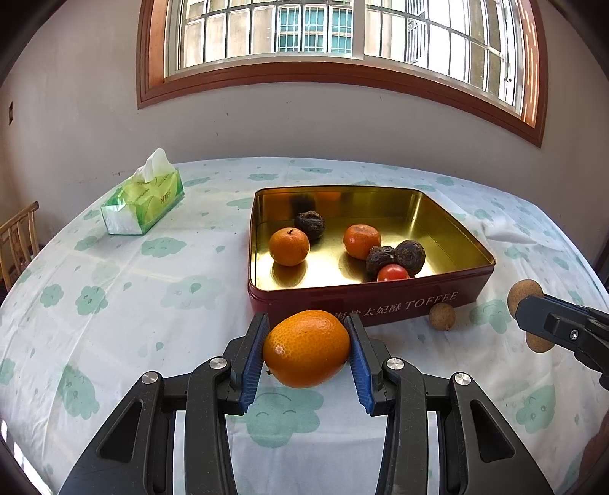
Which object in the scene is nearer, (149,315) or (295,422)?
(295,422)

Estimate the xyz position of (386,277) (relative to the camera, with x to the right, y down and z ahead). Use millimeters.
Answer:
(72, 17, 199)

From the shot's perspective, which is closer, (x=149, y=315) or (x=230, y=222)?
(x=149, y=315)

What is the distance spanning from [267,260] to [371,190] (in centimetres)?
17.1

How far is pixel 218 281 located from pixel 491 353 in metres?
0.276

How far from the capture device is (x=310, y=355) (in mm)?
90

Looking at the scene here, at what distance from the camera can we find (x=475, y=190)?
50.8 cm

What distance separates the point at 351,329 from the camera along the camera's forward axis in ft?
0.347

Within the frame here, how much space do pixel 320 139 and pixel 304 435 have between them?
0.705 m

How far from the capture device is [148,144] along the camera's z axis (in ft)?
2.145

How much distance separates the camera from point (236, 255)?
10.04 inches

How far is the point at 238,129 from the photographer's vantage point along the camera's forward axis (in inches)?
24.93

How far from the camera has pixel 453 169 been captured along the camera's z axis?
639 millimetres

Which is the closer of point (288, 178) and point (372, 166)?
point (288, 178)

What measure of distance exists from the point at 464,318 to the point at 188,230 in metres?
0.352

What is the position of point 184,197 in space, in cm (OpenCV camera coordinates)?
(-22.6, -11.3, 38.4)

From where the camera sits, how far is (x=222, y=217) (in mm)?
325

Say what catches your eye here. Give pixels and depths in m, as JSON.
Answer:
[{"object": "red toffee tin", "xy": [365, 305], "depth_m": 0.166}]
